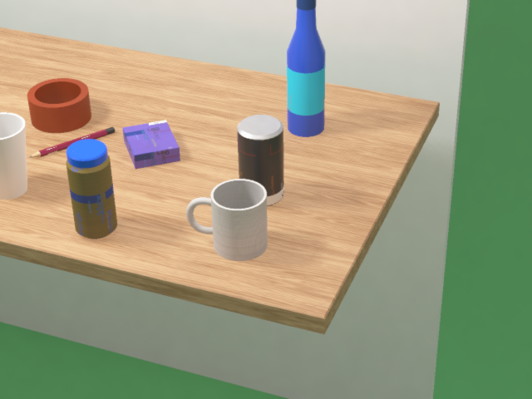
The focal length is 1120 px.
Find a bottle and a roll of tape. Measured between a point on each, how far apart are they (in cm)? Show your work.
Bottle: pixel (306, 74), depth: about 172.4 cm
Roll of tape: pixel (51, 108), depth: about 178.6 cm
Offset across the image: about 40.8 cm
Depth offset = 178.6 - 172.4 = 6.2 cm
Straight-line distance = sqrt(offset across the image^2 + depth offset^2) = sqrt(40.8^2 + 6.2^2) = 41.3 cm
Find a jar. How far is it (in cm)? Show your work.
Pixel: (91, 189)
Edges: (84, 140), (98, 238)
Apparent size = sqrt((98 - 84)^2 + (238 - 140)^2) = 99 px
Actual size: about 14.0 cm
Distance = focal length * actual size / apparent size = 1120 * 14.0 / 99 = 158.4 cm
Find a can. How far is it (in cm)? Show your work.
Pixel: (262, 154)
Edges: (238, 160), (282, 159)
Apparent size = sqrt((282 - 238)^2 + (160 - 159)^2) = 44 px
Actual size: about 6.3 cm
Distance = focal length * actual size / apparent size = 1120 * 6.3 / 44 = 160.4 cm
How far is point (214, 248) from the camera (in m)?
1.54
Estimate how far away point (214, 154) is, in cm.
175.1
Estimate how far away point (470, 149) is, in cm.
343.8
